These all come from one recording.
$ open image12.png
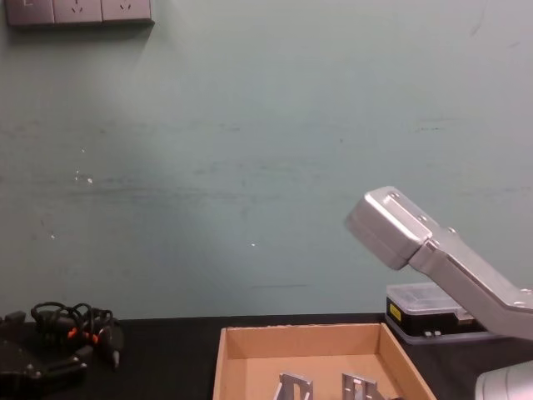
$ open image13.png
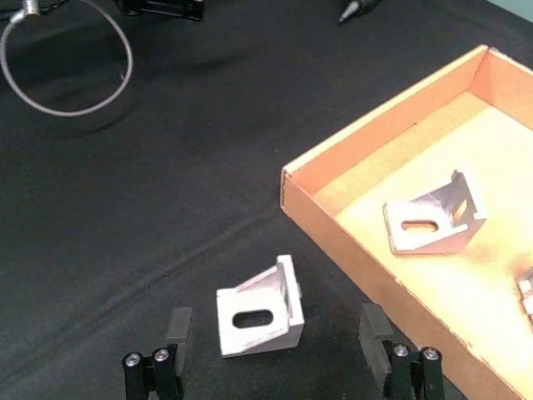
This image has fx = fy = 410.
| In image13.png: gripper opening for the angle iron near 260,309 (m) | 0.037 |
